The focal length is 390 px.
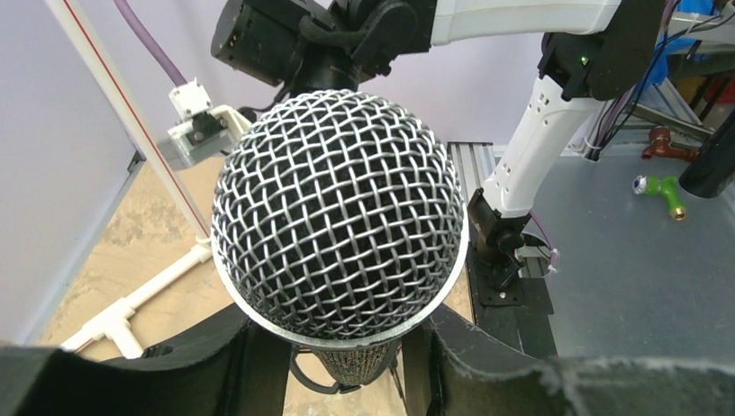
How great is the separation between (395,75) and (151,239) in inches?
22.46

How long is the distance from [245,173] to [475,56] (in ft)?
2.408

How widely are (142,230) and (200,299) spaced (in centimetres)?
22.1

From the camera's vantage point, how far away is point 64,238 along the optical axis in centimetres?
71.4

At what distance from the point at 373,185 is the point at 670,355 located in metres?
0.684

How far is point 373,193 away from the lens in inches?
2.88

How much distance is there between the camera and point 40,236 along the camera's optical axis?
0.663 meters

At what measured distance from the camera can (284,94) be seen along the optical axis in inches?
13.33

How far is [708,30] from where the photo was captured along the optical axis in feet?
2.156

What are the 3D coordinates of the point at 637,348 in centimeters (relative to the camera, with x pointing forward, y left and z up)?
(56.0, -39.8, -20.8)

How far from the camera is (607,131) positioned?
78.6 cm

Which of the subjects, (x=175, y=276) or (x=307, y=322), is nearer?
(x=307, y=322)

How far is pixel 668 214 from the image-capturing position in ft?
2.350

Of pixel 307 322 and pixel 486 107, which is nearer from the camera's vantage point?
pixel 307 322

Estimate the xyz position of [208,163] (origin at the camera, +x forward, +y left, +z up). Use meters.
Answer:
(0.884, 0.363, 0.102)

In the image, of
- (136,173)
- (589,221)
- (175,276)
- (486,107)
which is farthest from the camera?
(136,173)

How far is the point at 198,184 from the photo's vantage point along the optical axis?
841mm

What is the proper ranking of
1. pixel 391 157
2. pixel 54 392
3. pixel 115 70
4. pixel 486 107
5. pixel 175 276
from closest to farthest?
pixel 54 392 < pixel 391 157 < pixel 115 70 < pixel 175 276 < pixel 486 107

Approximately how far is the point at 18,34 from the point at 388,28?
698 millimetres

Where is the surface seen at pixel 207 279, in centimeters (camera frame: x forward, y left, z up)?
(68.1, 28.2, -12.6)

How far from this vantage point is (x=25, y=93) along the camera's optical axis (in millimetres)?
642

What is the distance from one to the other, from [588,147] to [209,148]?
804 millimetres
